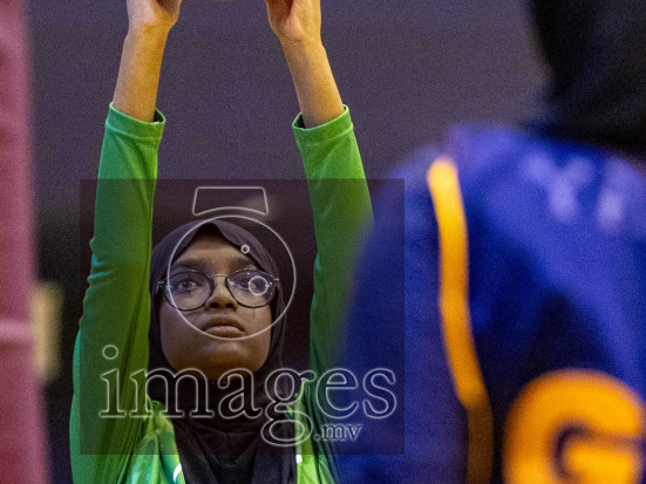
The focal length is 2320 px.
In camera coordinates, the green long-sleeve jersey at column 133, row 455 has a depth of 2.64 metres.
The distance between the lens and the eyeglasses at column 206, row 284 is 2.70 metres.
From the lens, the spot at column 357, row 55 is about 3.46 metres away.
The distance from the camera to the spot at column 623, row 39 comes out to 1.77 metres.
